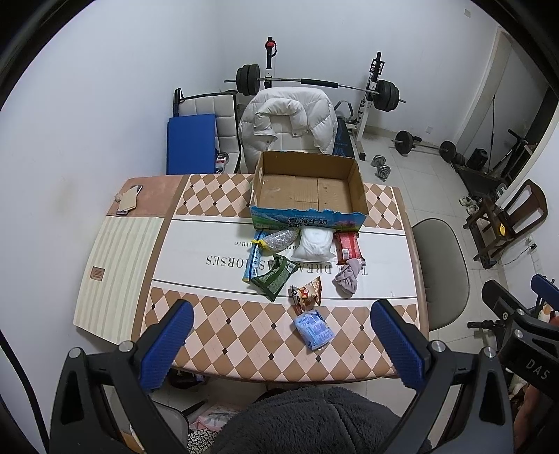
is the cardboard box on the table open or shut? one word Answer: open
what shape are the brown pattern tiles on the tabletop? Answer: They're diamond shaped.
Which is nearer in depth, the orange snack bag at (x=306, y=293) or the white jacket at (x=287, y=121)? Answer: The orange snack bag, by the look of it.
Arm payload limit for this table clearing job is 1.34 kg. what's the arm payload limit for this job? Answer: 1.34 kg
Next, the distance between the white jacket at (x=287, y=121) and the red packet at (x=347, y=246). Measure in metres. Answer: About 0.898 meters, straight-line.
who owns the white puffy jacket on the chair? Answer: can't tell from the photo
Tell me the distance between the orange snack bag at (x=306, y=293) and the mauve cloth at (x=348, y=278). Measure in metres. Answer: 0.131 meters
